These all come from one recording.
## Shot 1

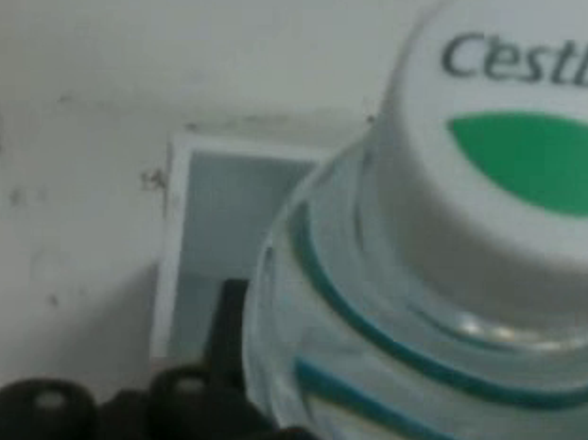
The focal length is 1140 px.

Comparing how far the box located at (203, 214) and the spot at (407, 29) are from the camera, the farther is the spot at (407, 29).
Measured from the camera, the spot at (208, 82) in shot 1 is 316 mm away.
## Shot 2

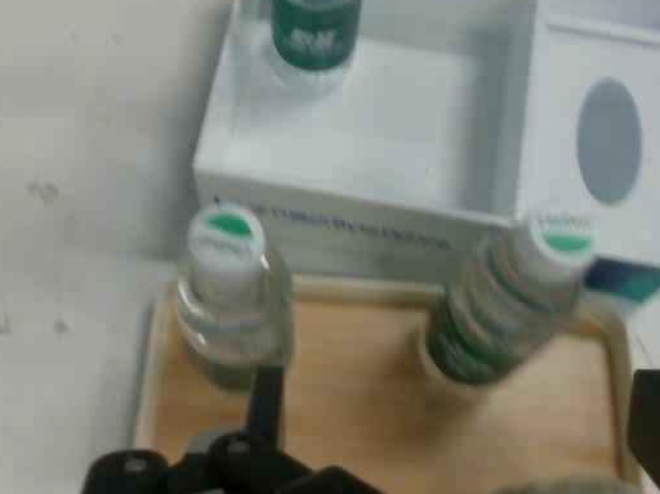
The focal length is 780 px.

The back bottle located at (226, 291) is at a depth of 322 mm.
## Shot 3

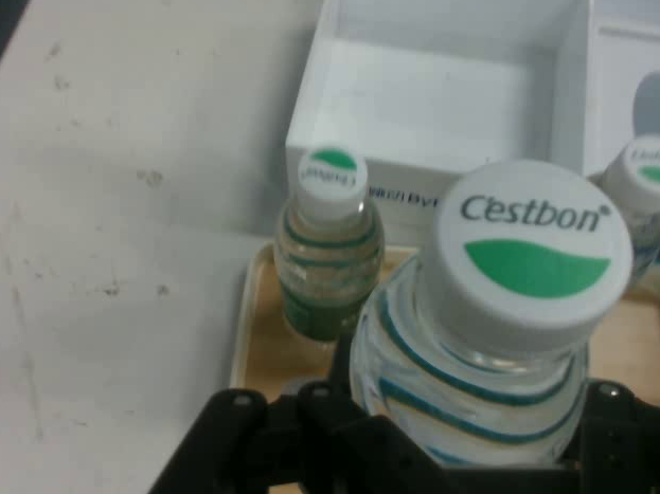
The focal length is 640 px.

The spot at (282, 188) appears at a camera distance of 487 mm.
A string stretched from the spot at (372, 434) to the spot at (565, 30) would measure 499 mm.
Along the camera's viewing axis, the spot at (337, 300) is 331 mm out.
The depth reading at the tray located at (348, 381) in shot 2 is 490 mm.
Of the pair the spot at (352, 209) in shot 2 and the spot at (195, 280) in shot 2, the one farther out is the spot at (352, 209) in shot 2.
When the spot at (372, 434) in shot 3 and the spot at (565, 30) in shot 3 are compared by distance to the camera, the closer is the spot at (372, 434) in shot 3.
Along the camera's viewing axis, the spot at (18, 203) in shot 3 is 480 mm out.
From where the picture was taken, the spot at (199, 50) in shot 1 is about 319 mm away.
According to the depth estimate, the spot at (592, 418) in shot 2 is 491 mm from the camera.
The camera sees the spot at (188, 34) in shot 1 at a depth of 321 mm.
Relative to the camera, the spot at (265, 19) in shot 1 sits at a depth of 325 mm.
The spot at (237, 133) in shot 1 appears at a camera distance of 312 mm.
